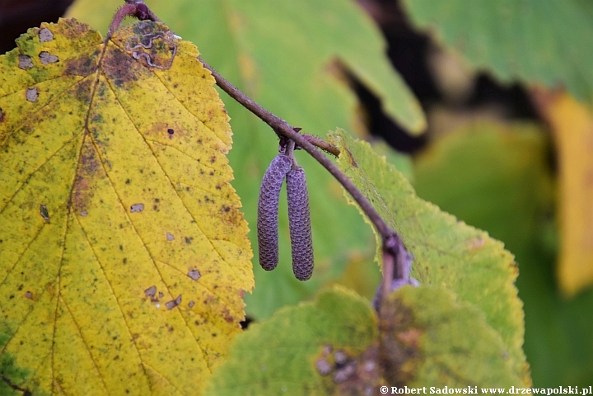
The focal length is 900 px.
How far is the catkin at pixel (270, 211) from me, looking through this camera (m)? Roughly is fine.
=> Around 0.16 m
The green leaf at pixel (366, 349) from the brown branch at pixel (388, 234), distance (m)? Roughly is fine.
=> Around 0.02 m
the camera and pixel (166, 58) less than 0.4 m apart? (yes/no)
=> Yes
Guess how far the green leaf at pixel (366, 349) is from the lens. Use m. Roughly is fine.
=> Around 0.15 m
Need the closer of the background leaf at pixel (441, 246) and the brown branch at pixel (388, 234) to the camera.
=> The brown branch
how far the pair of catkin at pixel (295, 216) from the background leaf at pixel (441, 246)
Use m. Roughly is fine.
=> Around 0.03 m
